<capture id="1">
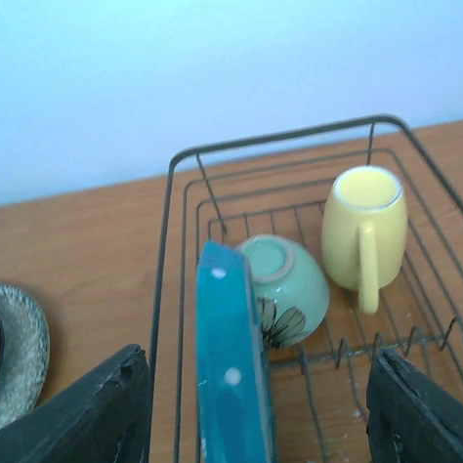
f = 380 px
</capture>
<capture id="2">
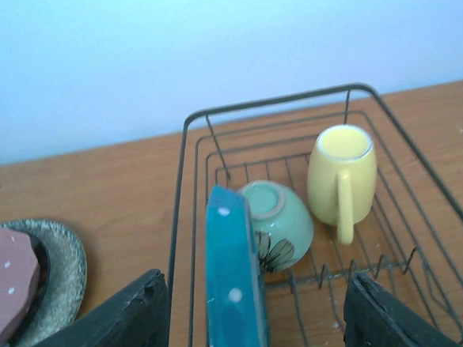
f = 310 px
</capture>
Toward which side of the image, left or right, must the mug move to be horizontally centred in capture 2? left
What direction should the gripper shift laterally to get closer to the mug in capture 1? right
